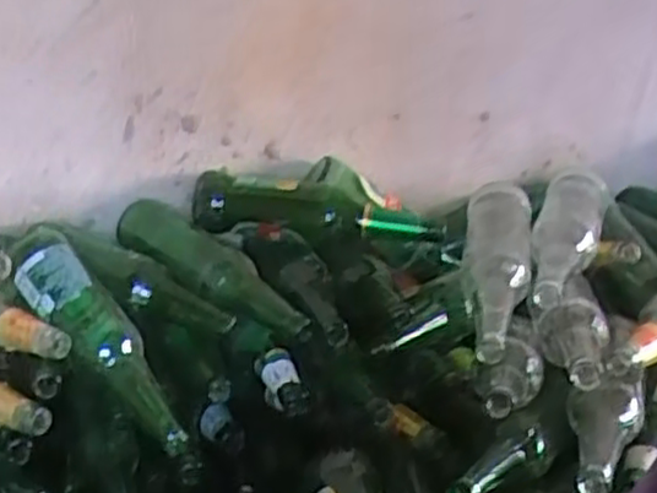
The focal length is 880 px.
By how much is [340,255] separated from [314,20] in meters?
0.26

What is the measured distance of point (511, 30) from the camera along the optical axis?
1.01 meters

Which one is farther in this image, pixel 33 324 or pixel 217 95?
pixel 217 95

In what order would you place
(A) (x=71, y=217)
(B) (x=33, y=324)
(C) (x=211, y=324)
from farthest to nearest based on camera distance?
1. (A) (x=71, y=217)
2. (C) (x=211, y=324)
3. (B) (x=33, y=324)

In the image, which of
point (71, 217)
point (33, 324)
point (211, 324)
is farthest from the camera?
point (71, 217)

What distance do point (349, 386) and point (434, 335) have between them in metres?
0.10

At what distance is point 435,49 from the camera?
0.97 meters

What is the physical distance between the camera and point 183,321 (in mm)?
867

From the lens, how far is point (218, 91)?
3.022ft

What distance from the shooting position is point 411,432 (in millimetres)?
884

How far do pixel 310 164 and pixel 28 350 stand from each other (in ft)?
1.28

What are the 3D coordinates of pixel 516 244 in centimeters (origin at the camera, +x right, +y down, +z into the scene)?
(20.6, -0.2, 97.3)

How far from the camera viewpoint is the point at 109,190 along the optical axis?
37.67 inches

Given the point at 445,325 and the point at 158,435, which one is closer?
the point at 158,435

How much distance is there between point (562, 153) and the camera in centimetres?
112.5

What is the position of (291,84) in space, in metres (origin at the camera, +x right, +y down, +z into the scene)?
(-0.041, -0.177, 0.956)

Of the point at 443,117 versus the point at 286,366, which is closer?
the point at 286,366

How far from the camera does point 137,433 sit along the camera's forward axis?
80.0cm

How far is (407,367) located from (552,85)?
0.41m

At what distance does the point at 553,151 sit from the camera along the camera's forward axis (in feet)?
3.68

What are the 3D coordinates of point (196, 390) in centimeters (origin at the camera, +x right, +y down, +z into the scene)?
(-13.5, 14.7, 89.3)

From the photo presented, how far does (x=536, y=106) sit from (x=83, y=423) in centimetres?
64.4

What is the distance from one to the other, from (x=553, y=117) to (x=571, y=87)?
4.1cm
